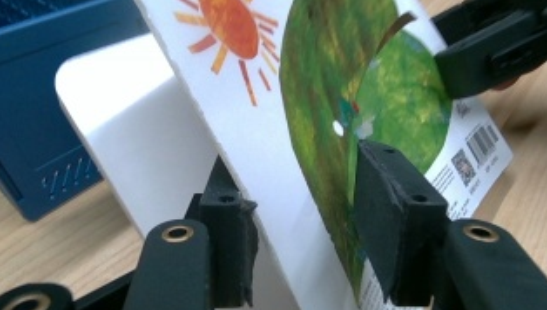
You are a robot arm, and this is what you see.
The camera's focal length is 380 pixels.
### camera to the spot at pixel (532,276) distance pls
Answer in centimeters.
Approx. 5.7 centimeters

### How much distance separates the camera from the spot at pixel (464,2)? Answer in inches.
Approx. 8.4 inches

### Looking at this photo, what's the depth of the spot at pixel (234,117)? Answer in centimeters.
Approx. 8.5 centimeters

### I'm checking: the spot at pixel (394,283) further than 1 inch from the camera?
Yes

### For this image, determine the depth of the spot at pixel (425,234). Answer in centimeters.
Approx. 6.9 centimeters

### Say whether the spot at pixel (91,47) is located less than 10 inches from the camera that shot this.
Yes

